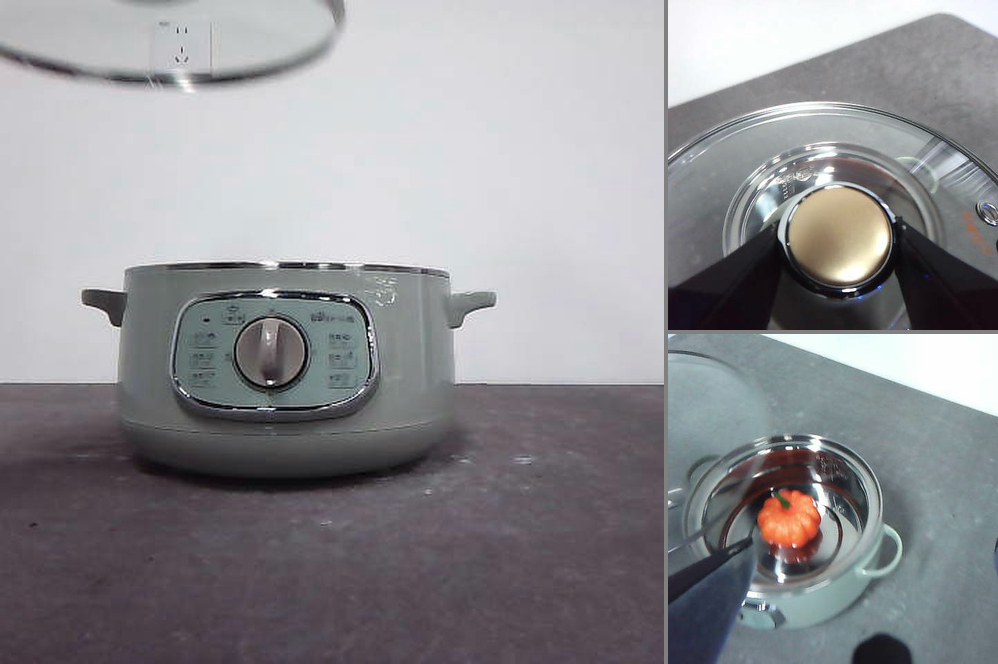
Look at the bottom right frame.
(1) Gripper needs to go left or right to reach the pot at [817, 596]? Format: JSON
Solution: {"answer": "left"}
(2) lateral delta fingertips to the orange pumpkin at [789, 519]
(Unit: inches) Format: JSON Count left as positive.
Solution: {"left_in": 4.4}
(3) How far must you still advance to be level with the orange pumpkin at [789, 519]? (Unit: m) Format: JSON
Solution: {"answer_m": 0.283}
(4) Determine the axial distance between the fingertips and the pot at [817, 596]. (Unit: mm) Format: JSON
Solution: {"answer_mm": 190}
